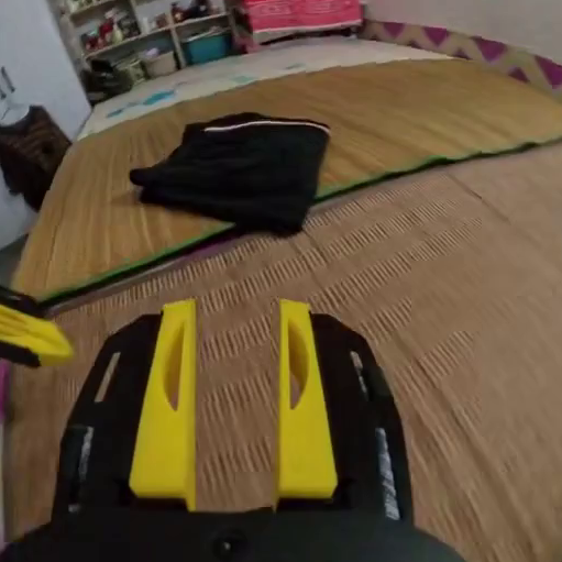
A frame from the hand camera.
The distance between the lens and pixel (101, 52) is 61.7 in.
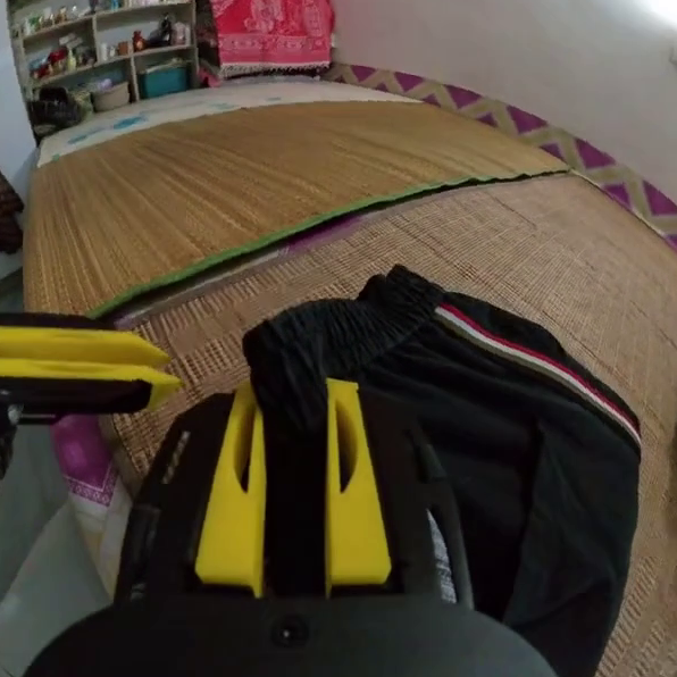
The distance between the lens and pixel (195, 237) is 14.7 in.
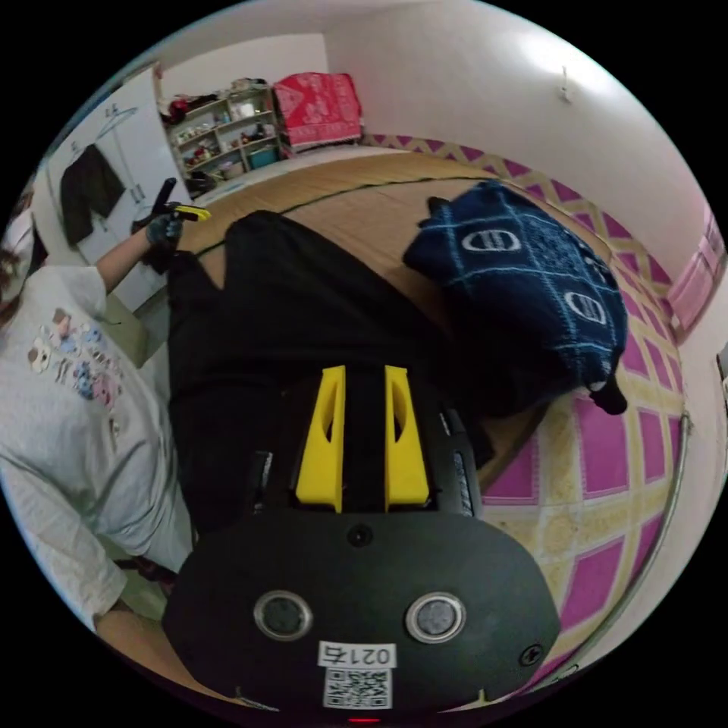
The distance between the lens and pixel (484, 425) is 9.8 in.
